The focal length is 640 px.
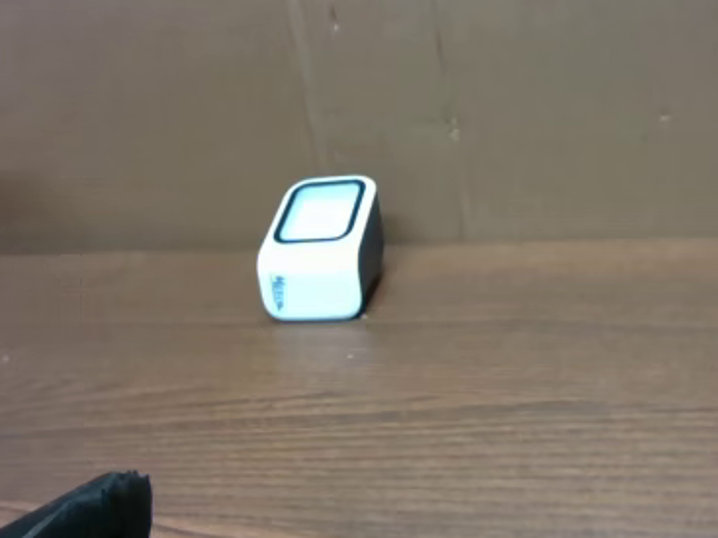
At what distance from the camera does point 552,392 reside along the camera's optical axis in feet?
1.305

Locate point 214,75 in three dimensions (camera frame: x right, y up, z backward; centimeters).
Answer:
(-14.4, 19.8, -67.8)

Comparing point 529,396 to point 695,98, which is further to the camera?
point 695,98

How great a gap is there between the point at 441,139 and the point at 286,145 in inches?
6.59

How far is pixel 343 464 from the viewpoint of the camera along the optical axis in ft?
1.248

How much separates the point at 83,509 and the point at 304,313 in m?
0.462

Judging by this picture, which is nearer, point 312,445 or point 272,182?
point 312,445

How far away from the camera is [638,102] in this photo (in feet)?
1.739

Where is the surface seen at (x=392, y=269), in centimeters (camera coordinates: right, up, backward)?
(3.4, 0.0, -62.0)

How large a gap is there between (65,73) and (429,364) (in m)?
0.552

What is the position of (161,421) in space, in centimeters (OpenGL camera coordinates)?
(-13.4, -10.6, -46.3)

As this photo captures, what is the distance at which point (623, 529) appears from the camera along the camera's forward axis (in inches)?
11.47

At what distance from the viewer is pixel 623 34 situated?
513mm

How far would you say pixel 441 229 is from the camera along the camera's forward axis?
65.6 centimetres

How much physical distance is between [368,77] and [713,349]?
39.3 cm

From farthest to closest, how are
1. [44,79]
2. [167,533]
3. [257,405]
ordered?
[44,79] > [257,405] > [167,533]

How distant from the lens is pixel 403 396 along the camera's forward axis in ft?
1.405

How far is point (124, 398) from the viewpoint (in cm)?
50.1

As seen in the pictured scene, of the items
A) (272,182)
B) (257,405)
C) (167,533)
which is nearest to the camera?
(167,533)

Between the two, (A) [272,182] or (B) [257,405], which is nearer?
(B) [257,405]

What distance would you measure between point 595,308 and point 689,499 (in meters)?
0.203

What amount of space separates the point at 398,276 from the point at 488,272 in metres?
0.086

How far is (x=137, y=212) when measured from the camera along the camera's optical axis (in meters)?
0.803
